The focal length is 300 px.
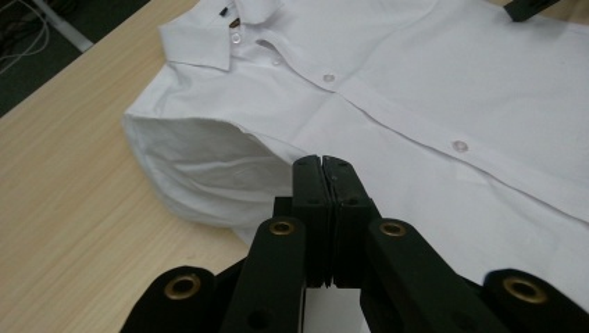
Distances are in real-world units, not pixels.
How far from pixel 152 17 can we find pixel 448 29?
373 millimetres

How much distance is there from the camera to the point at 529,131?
241 mm

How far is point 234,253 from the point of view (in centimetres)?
23.7

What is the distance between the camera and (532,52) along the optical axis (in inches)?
10.89

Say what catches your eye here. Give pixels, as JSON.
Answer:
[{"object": "tucked-in sleeve", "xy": [202, 182]}]

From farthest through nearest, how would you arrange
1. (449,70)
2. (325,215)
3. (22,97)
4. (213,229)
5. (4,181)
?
(22,97) → (4,181) → (449,70) → (213,229) → (325,215)

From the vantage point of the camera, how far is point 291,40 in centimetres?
33.9

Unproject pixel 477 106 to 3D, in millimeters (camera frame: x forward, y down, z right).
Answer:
(259, -53, 158)

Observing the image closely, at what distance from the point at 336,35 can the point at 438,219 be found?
222 mm

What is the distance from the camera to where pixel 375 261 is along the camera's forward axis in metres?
0.069

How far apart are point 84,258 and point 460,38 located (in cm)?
40.6

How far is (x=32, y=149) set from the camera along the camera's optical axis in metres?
0.331

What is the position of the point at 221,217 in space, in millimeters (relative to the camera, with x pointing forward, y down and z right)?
(226, 38, -55)

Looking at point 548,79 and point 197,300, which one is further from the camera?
point 548,79

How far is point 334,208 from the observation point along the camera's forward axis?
8.5cm

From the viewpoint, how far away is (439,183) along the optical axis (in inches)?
9.14

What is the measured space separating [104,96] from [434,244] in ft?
1.236

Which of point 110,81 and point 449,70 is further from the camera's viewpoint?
point 110,81
